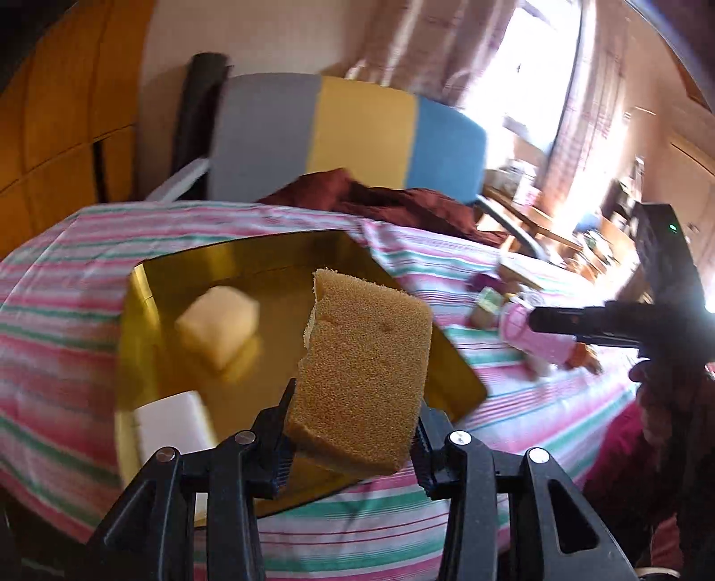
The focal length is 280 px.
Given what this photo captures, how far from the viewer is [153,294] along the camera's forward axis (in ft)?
0.879

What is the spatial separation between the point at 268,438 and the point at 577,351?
45.7 cm

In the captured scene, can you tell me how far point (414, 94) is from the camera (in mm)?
834

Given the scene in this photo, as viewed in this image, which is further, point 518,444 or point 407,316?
point 518,444

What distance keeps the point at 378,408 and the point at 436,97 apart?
132.5 cm

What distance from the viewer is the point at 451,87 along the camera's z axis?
0.839 metres

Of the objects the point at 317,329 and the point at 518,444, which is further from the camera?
the point at 518,444

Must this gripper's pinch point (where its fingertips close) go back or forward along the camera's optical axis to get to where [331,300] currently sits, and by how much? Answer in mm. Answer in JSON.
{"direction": "back", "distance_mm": 18}

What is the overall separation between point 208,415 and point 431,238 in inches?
19.89

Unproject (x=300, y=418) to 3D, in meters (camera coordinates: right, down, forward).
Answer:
(-0.016, 0.033, 0.079)

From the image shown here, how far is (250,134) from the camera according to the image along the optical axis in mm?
790

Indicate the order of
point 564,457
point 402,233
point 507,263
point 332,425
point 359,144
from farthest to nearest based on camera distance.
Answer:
point 359,144, point 402,233, point 507,263, point 564,457, point 332,425

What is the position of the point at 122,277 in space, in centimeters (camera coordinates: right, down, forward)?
(-32.2, -4.9, 28.5)

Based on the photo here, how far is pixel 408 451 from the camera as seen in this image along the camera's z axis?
3.17 inches

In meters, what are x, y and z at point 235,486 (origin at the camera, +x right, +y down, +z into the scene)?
(-0.030, 0.044, 0.055)

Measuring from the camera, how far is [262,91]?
713 millimetres

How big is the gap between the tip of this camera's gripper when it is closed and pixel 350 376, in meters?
0.039

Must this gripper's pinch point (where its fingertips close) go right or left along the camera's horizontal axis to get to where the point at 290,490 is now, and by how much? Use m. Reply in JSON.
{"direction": "left", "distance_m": 0.044}

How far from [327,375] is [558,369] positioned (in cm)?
40.2

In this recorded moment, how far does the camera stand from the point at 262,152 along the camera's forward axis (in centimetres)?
83.4

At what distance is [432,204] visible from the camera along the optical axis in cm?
66.6

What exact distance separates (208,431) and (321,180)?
1.949ft

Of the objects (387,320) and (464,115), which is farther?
(464,115)

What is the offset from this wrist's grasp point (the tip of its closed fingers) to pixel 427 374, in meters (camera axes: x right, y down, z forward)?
(0.076, 0.027, 0.132)

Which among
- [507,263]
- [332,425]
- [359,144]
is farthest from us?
[359,144]

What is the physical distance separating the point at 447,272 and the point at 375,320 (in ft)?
1.231

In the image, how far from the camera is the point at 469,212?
2.278 feet
